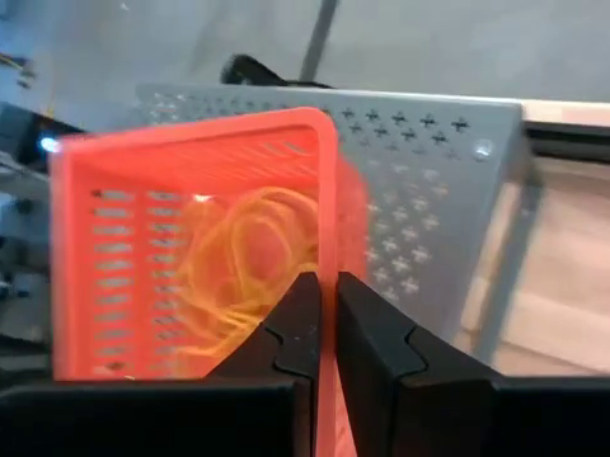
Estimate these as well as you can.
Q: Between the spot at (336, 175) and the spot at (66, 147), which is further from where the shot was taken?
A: The spot at (66, 147)
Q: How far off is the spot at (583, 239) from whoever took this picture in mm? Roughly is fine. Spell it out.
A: Two hundred seventy-eight millimetres
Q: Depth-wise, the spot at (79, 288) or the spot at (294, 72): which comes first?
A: The spot at (79, 288)
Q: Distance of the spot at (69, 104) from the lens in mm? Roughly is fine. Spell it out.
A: Two thousand three hundred fifty-eight millimetres
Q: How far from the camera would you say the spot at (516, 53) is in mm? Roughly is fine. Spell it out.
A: One thousand twenty-four millimetres
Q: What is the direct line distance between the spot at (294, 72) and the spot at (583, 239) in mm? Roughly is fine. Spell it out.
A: One thousand two hundred seventy-four millimetres
